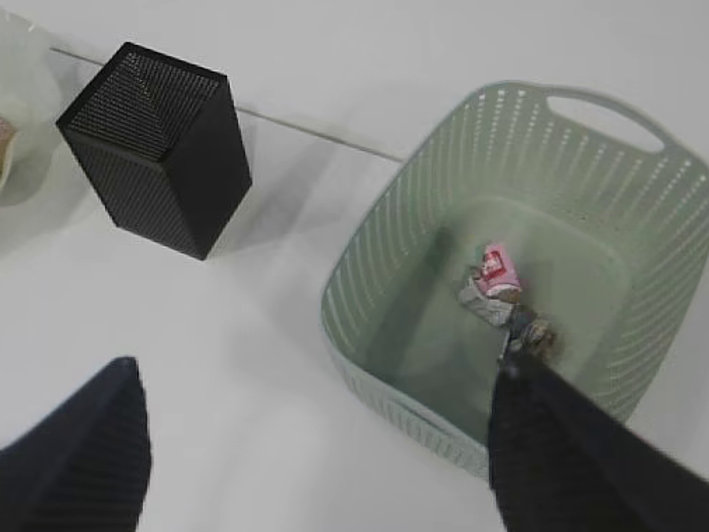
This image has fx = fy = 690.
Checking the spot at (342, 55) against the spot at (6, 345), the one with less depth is the spot at (6, 345).
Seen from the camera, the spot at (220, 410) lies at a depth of 0.405 m.
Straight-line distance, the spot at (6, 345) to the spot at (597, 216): 0.383 m.
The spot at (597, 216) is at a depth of 0.447 m.
